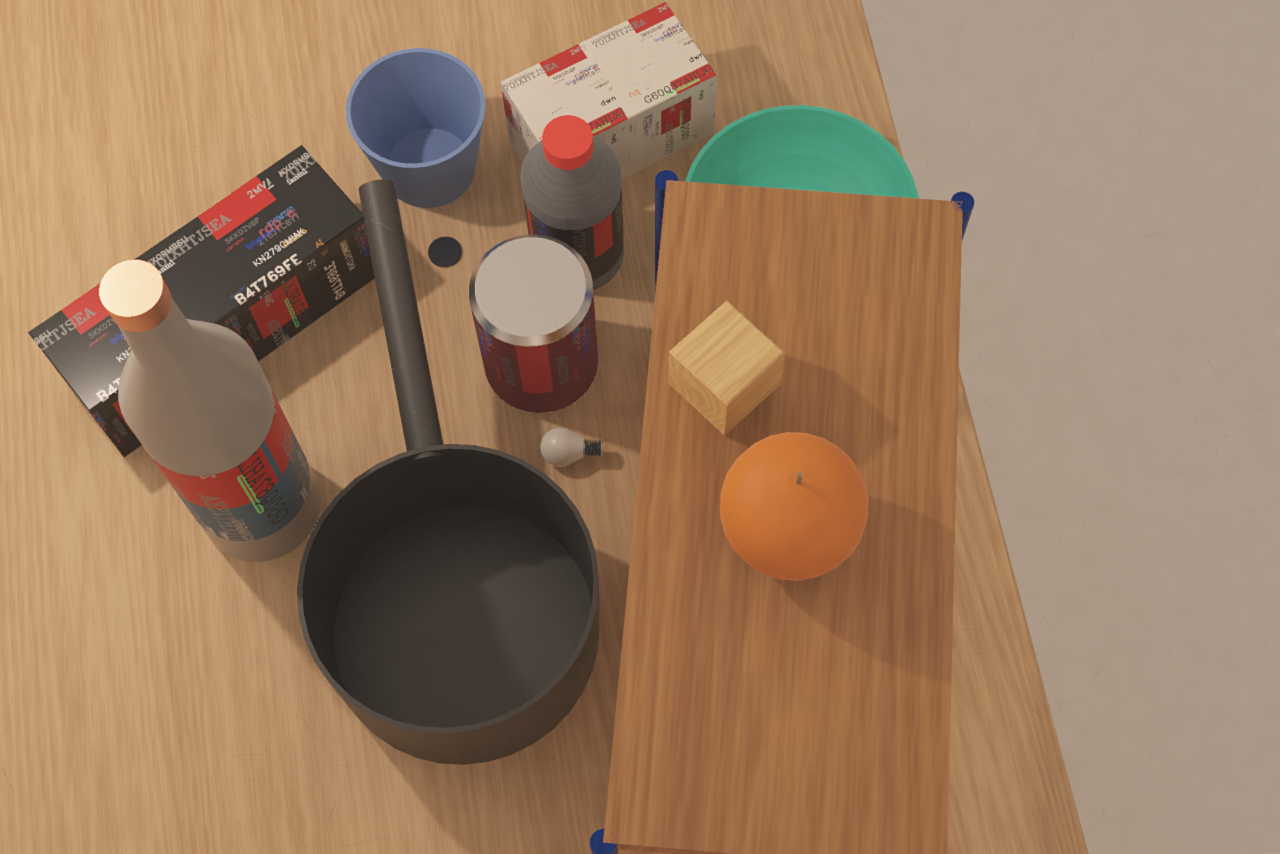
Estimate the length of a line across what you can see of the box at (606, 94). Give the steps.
Real size ≈ 9.4 cm
Edge pixels: (581, 42), (642, 168)
Apparent size = √((642 − 581)² + (168 − 42)²) = 140 px
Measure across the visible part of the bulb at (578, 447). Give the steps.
Real size ≈ 3.8 cm
Edge pixels: (541, 447), (602, 447)
Apparent size = 602 − 541 = 61 px
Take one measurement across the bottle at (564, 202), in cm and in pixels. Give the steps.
Real size ≈ 5.9 cm
Edge pixels: (524, 204), (621, 200)
Apparent size = √((621 − 524)² + (204 − 200)²) = 97 px
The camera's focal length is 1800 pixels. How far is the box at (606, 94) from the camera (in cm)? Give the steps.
Depth = focal length × real size ÷ apparent size = 1800 × 9.4 ÷ 140 = 120.9 cm
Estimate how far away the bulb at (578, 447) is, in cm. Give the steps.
Depth = focal length × real size ÷ apparent size = 1800 × 3.8 ÷ 61 = 112.1 cm
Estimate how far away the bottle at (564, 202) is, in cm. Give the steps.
Depth = focal length × real size ÷ apparent size = 1800 × 5.9 ÷ 97 = 109.5 cm
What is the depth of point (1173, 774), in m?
1.710
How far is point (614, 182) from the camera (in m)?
1.098
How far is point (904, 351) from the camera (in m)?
0.929
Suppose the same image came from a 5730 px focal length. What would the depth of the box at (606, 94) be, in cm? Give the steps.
Depth = focal length × real size ÷ apparent size = 5730 × 9.4 ÷ 140 = 384.7 cm
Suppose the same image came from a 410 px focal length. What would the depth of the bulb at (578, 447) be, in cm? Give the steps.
Depth = focal length × real size ÷ apparent size = 410 × 3.8 ÷ 61 = 25.5 cm
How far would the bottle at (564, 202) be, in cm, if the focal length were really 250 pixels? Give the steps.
Depth = focal length × real size ÷ apparent size = 250 × 5.9 ÷ 97 = 15.2 cm
